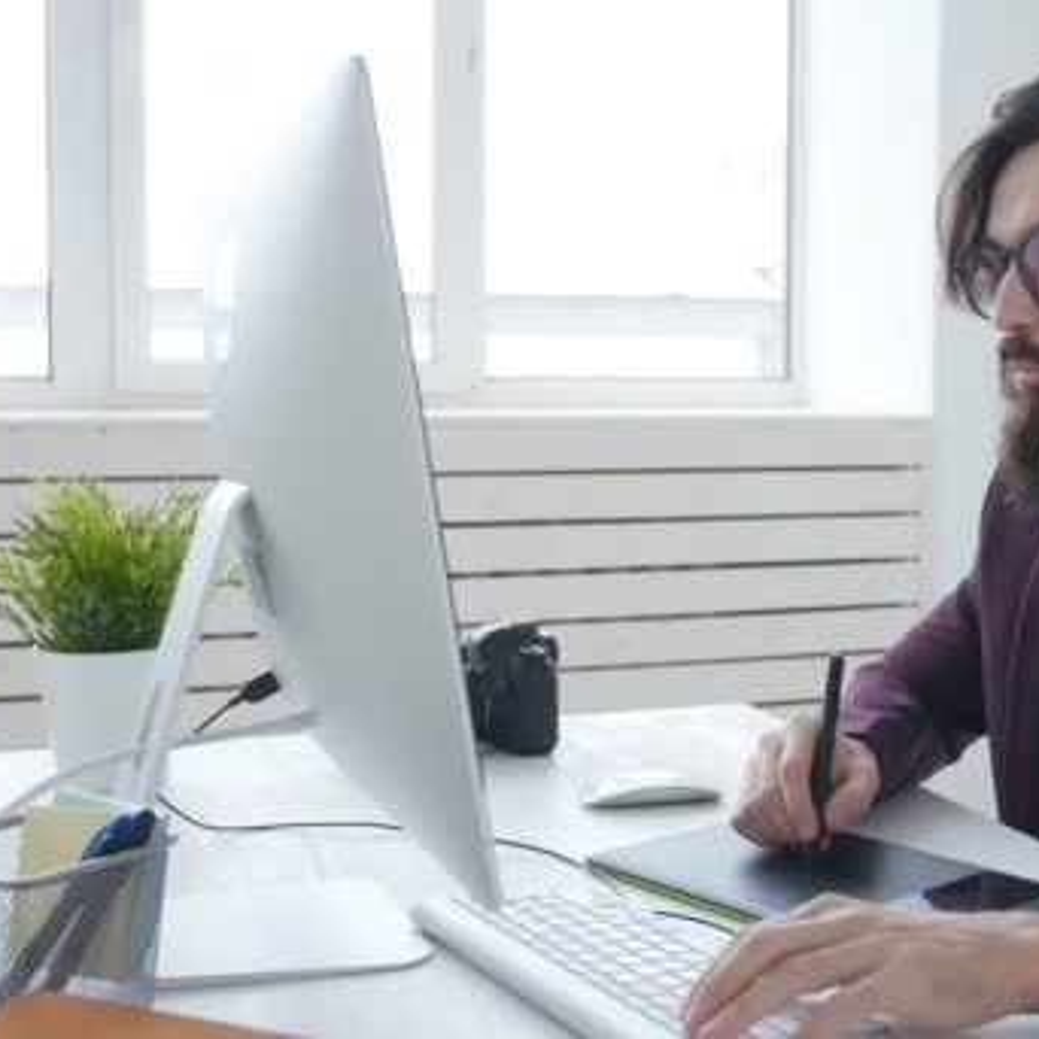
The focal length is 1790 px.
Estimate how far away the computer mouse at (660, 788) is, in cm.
148.8
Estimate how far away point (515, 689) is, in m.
1.645
